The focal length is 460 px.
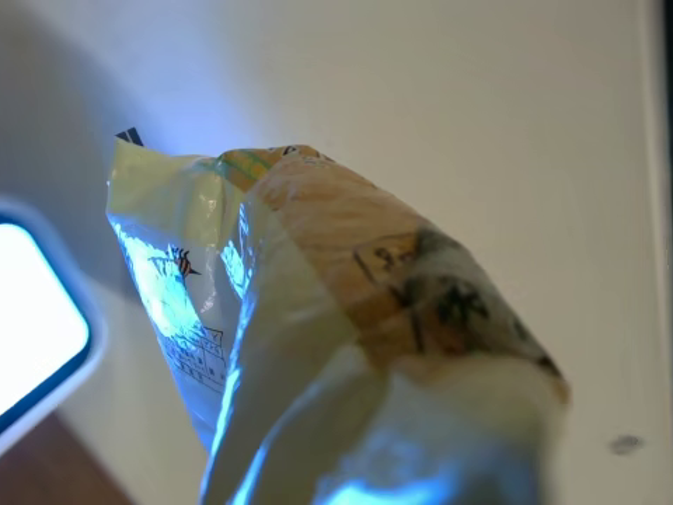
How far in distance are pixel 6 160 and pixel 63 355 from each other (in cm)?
10.6

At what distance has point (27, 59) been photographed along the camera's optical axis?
0.681 feet

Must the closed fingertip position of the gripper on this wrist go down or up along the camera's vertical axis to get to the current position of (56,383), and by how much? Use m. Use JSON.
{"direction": "down", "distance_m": 0.021}

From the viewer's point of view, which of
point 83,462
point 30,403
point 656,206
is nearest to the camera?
point 30,403

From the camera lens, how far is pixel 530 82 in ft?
0.675

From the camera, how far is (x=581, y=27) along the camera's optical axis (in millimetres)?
196

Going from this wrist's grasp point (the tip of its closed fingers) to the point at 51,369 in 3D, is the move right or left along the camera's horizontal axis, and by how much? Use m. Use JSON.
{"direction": "left", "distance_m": 0.122}

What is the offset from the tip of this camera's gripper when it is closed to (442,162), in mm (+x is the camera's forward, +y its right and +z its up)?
(128, 50, 79)

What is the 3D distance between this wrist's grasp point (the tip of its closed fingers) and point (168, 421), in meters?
0.246

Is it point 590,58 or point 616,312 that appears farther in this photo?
point 616,312

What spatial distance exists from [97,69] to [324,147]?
11.0 cm

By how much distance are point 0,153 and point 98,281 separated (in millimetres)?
79

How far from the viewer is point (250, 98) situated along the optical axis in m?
0.212

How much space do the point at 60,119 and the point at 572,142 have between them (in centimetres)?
24.7

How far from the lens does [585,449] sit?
0.986 ft

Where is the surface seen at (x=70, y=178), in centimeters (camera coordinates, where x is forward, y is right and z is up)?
(23.1, -13.4, 3.7)

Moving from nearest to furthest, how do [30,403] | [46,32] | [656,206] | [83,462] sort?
[30,403] → [46,32] → [656,206] → [83,462]

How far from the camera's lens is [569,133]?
215 millimetres

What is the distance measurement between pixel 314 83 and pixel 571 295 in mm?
180

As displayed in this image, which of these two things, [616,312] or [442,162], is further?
[616,312]

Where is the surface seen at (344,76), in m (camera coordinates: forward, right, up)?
(0.207, 0.004, 0.080)

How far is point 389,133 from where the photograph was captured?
0.217 metres

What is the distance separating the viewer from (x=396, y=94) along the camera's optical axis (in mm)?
210

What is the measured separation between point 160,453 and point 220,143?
221mm

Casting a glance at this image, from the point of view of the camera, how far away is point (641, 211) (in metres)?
0.231

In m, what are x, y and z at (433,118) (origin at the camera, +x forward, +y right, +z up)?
(0.214, 0.046, 0.063)

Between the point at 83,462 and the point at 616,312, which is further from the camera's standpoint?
the point at 83,462
